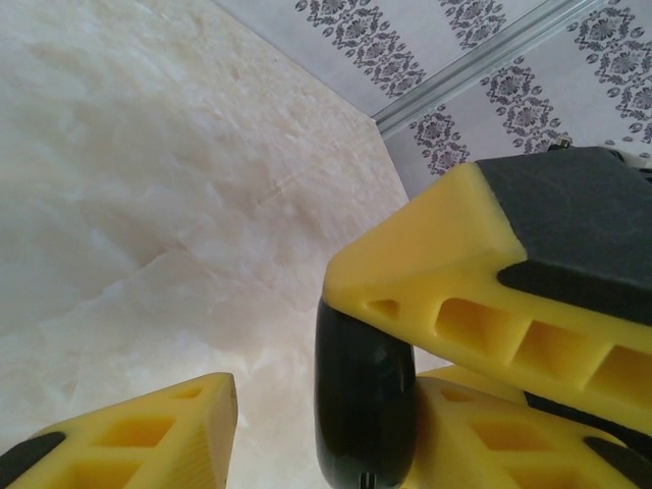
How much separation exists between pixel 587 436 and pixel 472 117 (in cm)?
67.7

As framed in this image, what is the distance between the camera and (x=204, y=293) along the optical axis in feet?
0.684

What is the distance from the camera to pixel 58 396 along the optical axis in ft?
0.444

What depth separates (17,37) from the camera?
0.182 meters

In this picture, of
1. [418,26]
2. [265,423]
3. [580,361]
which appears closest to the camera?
[580,361]

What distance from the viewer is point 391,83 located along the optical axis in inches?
25.49

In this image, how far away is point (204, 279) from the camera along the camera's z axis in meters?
0.213

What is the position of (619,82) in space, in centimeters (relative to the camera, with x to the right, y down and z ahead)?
(42.1, -23.2, 55.5)

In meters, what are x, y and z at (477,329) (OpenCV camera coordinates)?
(0.027, 0.014, 0.069)

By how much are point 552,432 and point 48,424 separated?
145 mm

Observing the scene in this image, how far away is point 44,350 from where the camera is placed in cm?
13.8

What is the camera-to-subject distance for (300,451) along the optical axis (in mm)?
215

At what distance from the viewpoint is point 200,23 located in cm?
32.7

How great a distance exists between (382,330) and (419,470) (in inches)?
1.31

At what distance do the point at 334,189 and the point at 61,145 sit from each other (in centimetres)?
26.6

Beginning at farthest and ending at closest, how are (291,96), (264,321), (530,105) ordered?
(530,105)
(291,96)
(264,321)

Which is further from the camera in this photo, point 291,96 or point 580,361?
point 291,96

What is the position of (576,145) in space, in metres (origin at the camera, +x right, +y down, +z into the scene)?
(0.376, -0.150, 0.580)

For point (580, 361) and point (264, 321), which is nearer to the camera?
point (580, 361)

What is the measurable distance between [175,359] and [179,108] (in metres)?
0.163

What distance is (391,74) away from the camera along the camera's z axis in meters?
0.627

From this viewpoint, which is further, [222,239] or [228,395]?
[222,239]

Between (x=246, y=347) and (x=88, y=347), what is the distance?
0.274 feet
